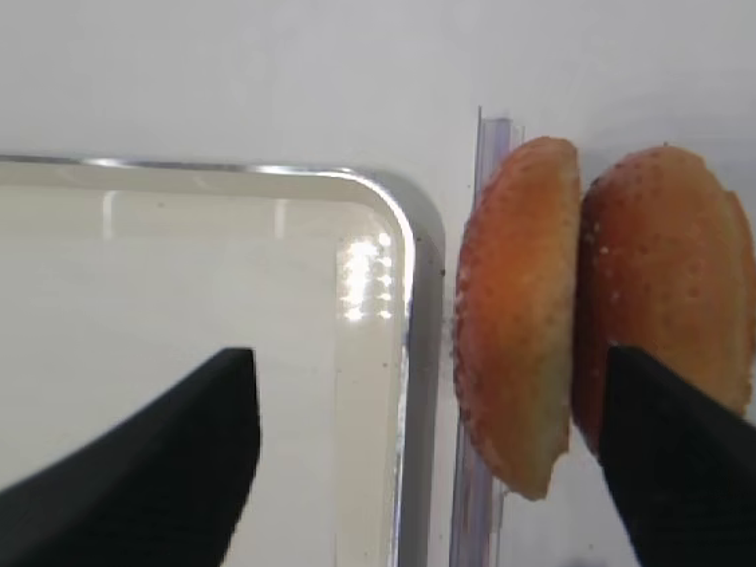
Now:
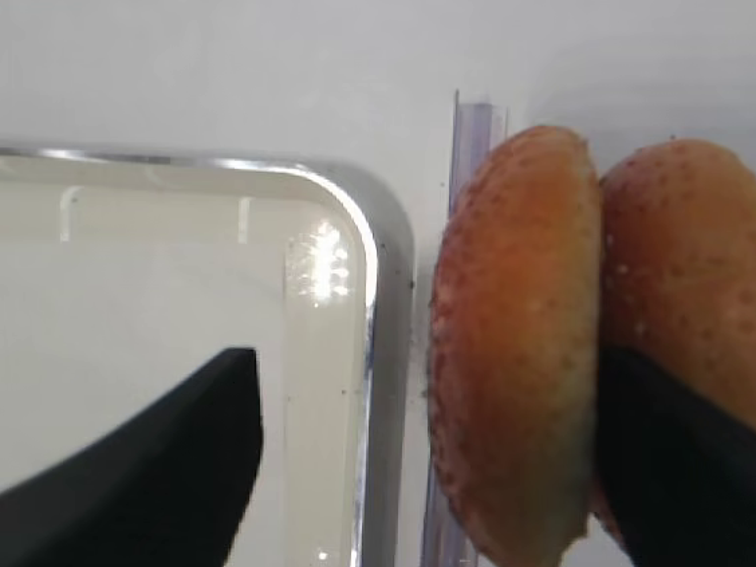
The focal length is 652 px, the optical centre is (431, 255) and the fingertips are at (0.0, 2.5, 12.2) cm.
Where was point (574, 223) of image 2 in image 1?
[559, 215]
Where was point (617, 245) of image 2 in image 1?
[601, 231]
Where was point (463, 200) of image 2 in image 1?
[480, 199]
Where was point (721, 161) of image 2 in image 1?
[686, 164]
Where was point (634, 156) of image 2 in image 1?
[623, 160]
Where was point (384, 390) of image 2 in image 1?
[420, 364]
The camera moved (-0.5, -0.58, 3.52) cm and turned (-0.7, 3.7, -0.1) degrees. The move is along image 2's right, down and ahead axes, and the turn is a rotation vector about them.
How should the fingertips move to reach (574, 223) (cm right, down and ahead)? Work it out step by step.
Match in image 1: (559, 215)
Lens distortion: small
Without the rotation = (559, 215) rotated by (0.7, -3.7, 0.1) degrees = (516, 208)
Disparity in x = 516 − 574 = -58 px
Pixels from centre = 516 − 431 = 85 px
Depth = (focal length × move right − pixels from centre × move ahead) / disparity = (652 × (-0.5) − 85 × 3.52) / (-58) = (-326 − 299.2) / (-58) = -625.2 / (-58) = 10.8 cm
Right of the camera = (x − centre x) × depth / focal length = (574 − 431) × 10.8 / 652 = 2.4 cm
Down from the camera = (y − centre y) × depth / focal length = (223 − 255) × 10.8 / 652 = -0.5 cm
From the fingertips = (right, down, depth) − fingertips = (2.4, -0.5, 10.8) − (0.0, 2.5, 12.2) = (2.4, -3.0, -1.4) cm
Between the fingers? no
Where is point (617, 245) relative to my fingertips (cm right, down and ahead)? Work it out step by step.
Match in image 1: (601, 231)
Lens distortion: small
Without the rotation = (601, 231) rotated by (0.7, -3.7, 0.1) degrees = (557, 224)
Disparity in x = 557 − 617 = -60 px
Pixels from centre = 557 − 431 = 126 px
Depth = (focal length × move right − pixels from centre × move ahead) / disparity = (652 × (-0.5) − 126 × 3.52) / (-60) = (-326 − 443.52) / (-60) = -769.52 / (-60) = 12.8 cm
Right of the camera = (x − centre x) × depth / focal length = (617 − 431) × 12.8 / 652 = 3.7 cm
Down from the camera = (y − centre y) × depth / focal length = (245 − 255) × 12.8 / 652 = -0.2 cm
From the fingertips = (right, down, depth) − fingertips = (3.7, -0.2, 12.8) − (0.0, 2.5, 12.2) = (3.7, -2.7, 0.6) cm
Between the fingers? no
